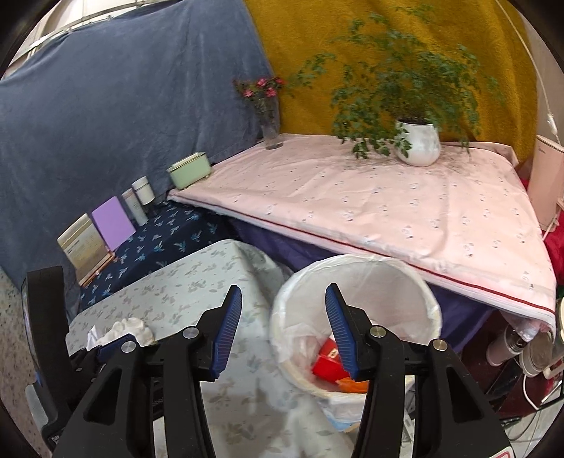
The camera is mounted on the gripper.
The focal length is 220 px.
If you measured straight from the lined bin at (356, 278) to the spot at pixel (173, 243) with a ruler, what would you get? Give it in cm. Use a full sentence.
Measured in 3D, the distance from the lined bin at (356, 278) to the spot at pixel (173, 243) is 66.8 centimeters.
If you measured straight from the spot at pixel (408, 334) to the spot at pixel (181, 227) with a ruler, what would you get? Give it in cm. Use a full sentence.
Measured in 3D, the distance from the spot at pixel (408, 334) to the spot at pixel (181, 227) is 80.0 centimeters.
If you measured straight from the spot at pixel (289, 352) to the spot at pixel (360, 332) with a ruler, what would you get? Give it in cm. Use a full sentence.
Measured in 3D, the distance from the spot at pixel (289, 352) to the spot at pixel (360, 332) is 22.1 centimeters.
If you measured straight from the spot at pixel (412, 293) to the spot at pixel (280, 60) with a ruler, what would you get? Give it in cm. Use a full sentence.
Measured in 3D, the distance from the spot at pixel (412, 293) to the spot at pixel (280, 60) is 111.0 centimeters.
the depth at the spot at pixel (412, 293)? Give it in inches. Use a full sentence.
The range from the camera to the spot at pixel (412, 293) is 12.1 inches.
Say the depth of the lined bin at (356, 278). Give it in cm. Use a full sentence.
From where the picture was taken, the lined bin at (356, 278) is about 39.4 centimeters away.
